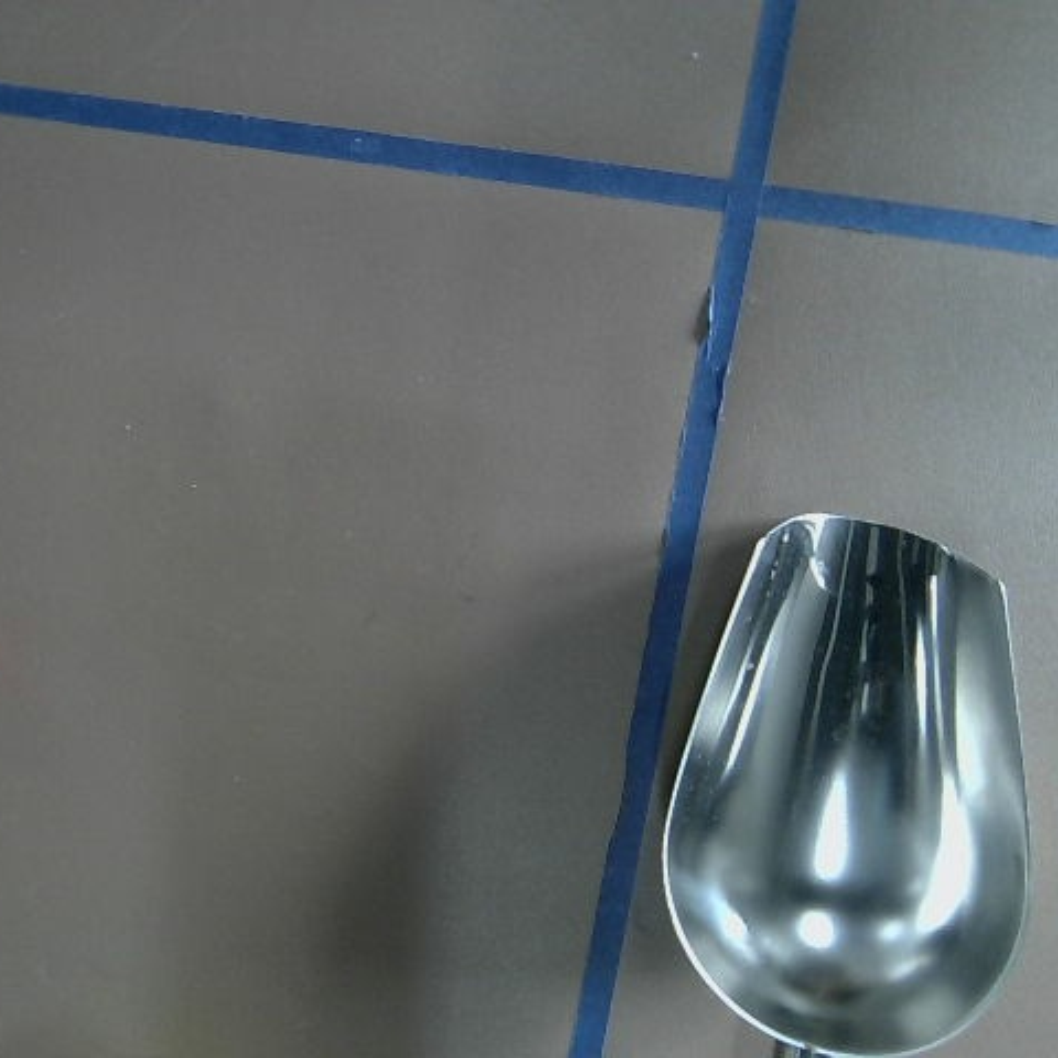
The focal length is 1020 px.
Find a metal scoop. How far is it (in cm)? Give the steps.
Pixel: (847, 825)
Edge pixels: (675, 786), (1023, 786)
Size in the image = 1023 - 675 = 348 px
Real size ≈ 9.5 cm
Distance from the camera = focal length · real size / size in the image = 1020 · 9.5 / 348 = 27.8 cm
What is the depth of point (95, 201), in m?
0.336
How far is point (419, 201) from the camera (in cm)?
32.4
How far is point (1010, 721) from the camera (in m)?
0.284
